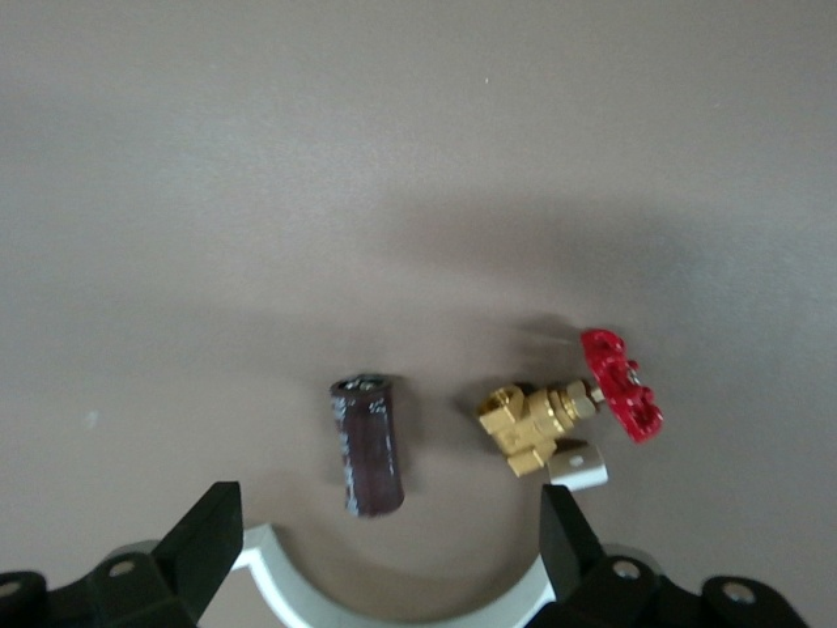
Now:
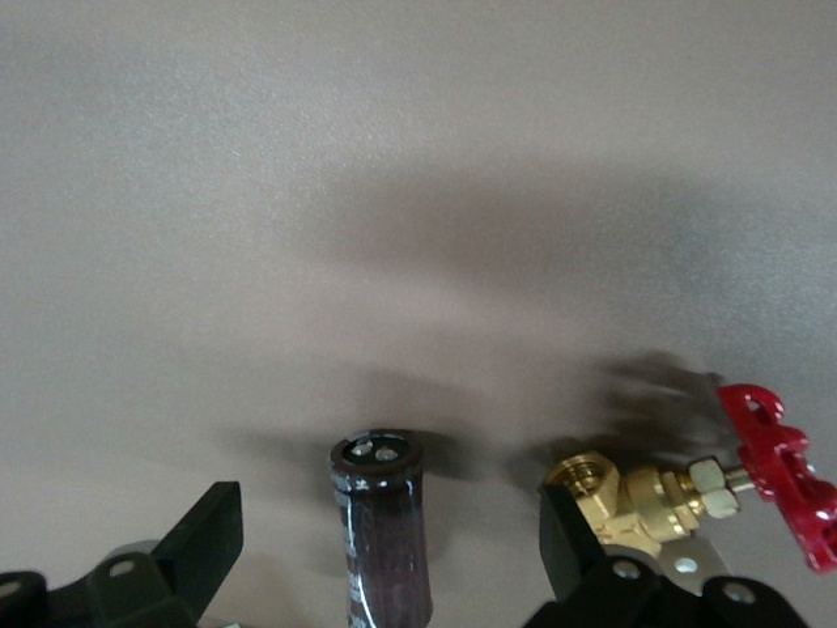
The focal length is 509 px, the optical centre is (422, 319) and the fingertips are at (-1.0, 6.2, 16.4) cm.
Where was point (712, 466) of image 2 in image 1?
[579, 385]
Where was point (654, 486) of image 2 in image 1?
[544, 401]
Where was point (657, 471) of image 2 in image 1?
[546, 391]
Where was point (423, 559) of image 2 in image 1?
[395, 460]
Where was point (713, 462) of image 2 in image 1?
[580, 382]
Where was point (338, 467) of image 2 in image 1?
[335, 395]
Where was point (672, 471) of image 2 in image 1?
[556, 390]
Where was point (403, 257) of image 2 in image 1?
[376, 254]
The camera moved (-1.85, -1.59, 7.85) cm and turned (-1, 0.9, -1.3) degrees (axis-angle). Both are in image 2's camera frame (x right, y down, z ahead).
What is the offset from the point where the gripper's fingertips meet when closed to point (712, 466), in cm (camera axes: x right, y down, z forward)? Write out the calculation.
In image 1: (579, 385)
Lens distortion: small
Without the rotation = (579, 385) rotated by (1, -0.9, 1.3) degrees = (569, 379)
Parallax in x = 569 − 712 = -143 px
Pixels from centre = 569 − 422 = 147 px
Depth = (focal length × move right − pixels from centre × move ahead) / parallax = (509 × (-1.85) − 147 × 7.85) / (-143) = (-941.65 − 1153.95) / (-143) = -2095.6 / (-143) = 14.7 cm
Right of the camera = (x − centre x) × depth / focal length = (712 − 422) × 14.7 / 509 = 8.4 cm
Down from the camera = (y − centre y) × depth / focal length = (466 − 319) × 14.7 / 509 = 4.2 cm
From the fingertips = (right, down, depth) − fingertips = (8.4, 4.2, 14.7) − (-1.0, 6.2, 16.4) = (9.4, -2.0, -1.7) cm
Would closing now pinch that exact spot? no
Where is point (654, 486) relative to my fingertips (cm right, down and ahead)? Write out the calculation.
In image 1: (544, 401)
Lens distortion: small
Without the rotation = (544, 401) rotated by (1, -0.9, 1.3) degrees = (533, 394)
Parallax in x = 533 − 654 = -121 px
Pixels from centre = 533 − 422 = 111 px
Depth = (focal length × move right − pixels from centre × move ahead) / parallax = (509 × (-1.85) − 111 × 7.85) / (-121) = (-941.65 − 871.35) / (-121) = -1813 / (-121) = 15.0 cm
Right of the camera = (x − centre x) × depth / focal length = (654 − 422) × 15.0 / 509 = 6.8 cm
Down from the camera = (y − centre y) × depth / focal length = (486 − 319) × 15.0 / 509 = 4.9 cm
From the fingertips = (right, down, depth) − fingertips = (6.8, 4.9, 15.0) − (-1.0, 6.2, 16.4) = (7.8, -1.3, -1.4) cm
Would closing now pinch that exact spot? no
